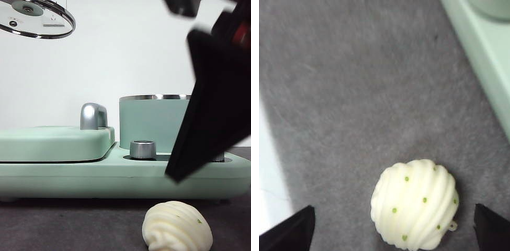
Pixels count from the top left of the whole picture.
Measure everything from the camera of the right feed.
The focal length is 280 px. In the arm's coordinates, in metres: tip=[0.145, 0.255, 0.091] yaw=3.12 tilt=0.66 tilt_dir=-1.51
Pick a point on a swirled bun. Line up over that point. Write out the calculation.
Swirled bun: at (415, 204)
Spot straight below the gripper: (399, 217)
Offset right in the image ≈ 0.009 m
Offset up in the image ≈ 0.007 m
Image right, in the arm's axes = (cos(yaw), sin(yaw)) = (cos(3.12), sin(3.12)) = (-1.000, 0.022)
Image up, in the arm's axes = (-sin(yaw), cos(yaw)) = (-0.022, -1.000)
Move = offset right × image right + offset up × image up = 0.009 × (-1.000, 0.022) + 0.007 × (-0.022, -1.000) = (-0.009, -0.007) m
Target = tip + move = (0.145, 0.255) + (-0.009, -0.007) = (0.136, 0.248) m
Length of the move = √((-0.009)² + (-0.007)²) = 0.011 m
Lined up before moving (within 0.02 m)? 0.011 < 0.02, so yes
